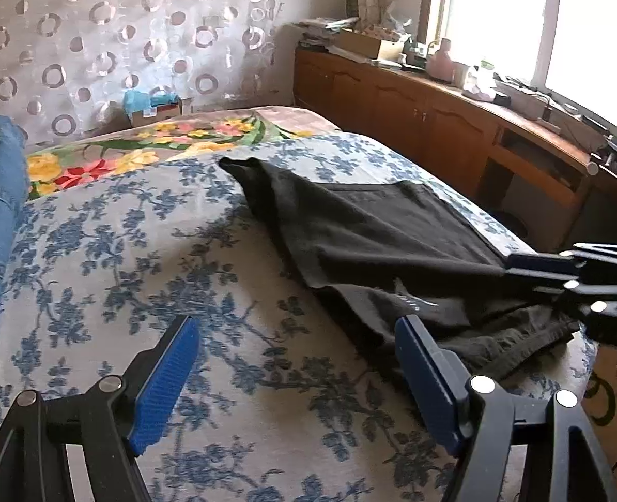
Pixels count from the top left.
Input: The bed located at (139,254) — depth?
Output: 9.7 inches
Input: The flowered sheet located at (139,149) — depth?
Output: 37.9 inches
Input: The wooden cabinet located at (433,120) — depth?
Output: 52.2 inches
Input: The black pants located at (371,234) — depth?
Output: 10.9 inches
Input: The curtain located at (97,26) — depth?
Output: 44.7 inches
